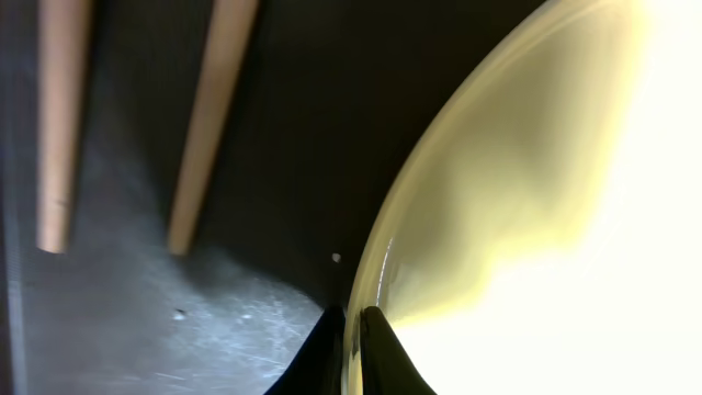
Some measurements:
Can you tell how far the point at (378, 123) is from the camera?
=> The z-distance from the camera to the point at (378, 123) is 8.1cm.
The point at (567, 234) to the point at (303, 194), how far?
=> A straight line from the point at (567, 234) to the point at (303, 194) would be 7.1cm long.
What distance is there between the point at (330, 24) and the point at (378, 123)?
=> From the point at (330, 24) to the point at (378, 123) it is 2.3cm.
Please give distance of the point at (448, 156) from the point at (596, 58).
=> The 3D distance between the point at (448, 156) and the point at (596, 58) comes to 4.0cm.
